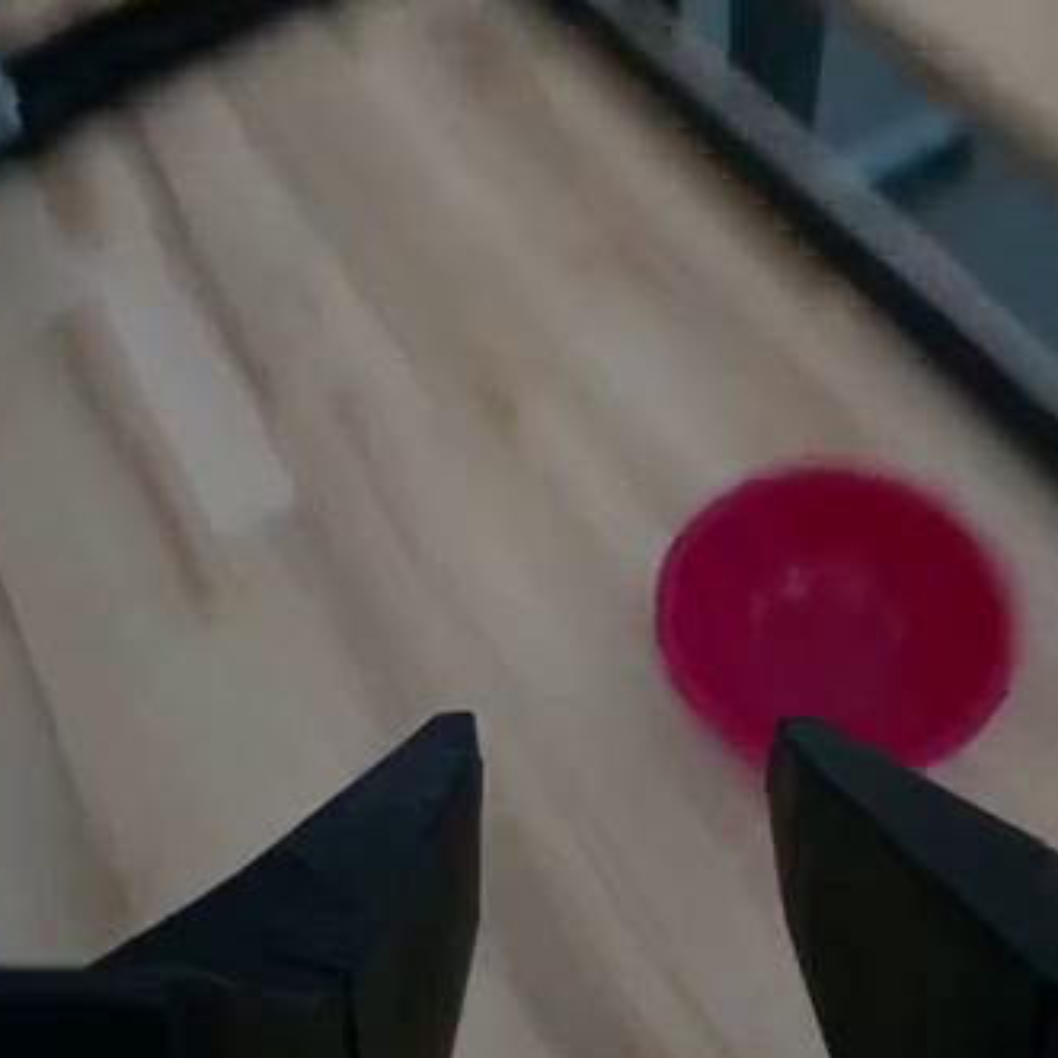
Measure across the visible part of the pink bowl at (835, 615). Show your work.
True size ≈ 11.3 cm
Edge pixels: (656, 617), (1011, 611)
Size in the image = √((1011 − 656)² + (617 − 611)²) = 355 px
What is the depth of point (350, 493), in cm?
45.3
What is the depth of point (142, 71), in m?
0.605
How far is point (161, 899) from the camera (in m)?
0.381
